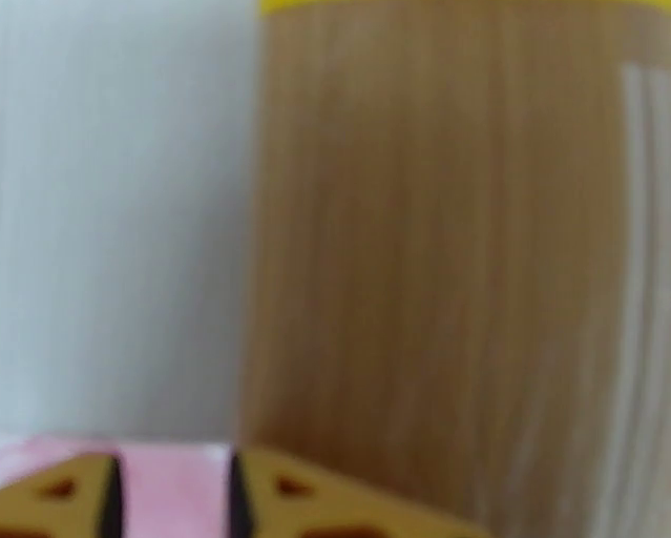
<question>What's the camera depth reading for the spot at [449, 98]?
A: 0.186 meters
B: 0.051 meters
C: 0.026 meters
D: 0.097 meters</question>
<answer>D</answer>
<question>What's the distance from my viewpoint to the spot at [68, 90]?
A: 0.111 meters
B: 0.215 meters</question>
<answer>A</answer>
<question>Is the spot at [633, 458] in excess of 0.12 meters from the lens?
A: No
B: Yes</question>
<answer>A</answer>
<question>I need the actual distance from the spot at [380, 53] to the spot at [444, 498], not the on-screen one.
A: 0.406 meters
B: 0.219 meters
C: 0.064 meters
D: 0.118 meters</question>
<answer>C</answer>
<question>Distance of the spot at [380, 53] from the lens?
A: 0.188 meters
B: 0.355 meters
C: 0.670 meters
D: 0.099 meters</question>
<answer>D</answer>
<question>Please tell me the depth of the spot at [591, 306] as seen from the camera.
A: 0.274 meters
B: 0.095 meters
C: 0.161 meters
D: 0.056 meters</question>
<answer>B</answer>
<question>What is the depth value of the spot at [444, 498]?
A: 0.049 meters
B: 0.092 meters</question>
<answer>B</answer>
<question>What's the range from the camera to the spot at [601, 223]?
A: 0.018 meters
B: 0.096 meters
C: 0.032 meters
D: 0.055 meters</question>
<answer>B</answer>
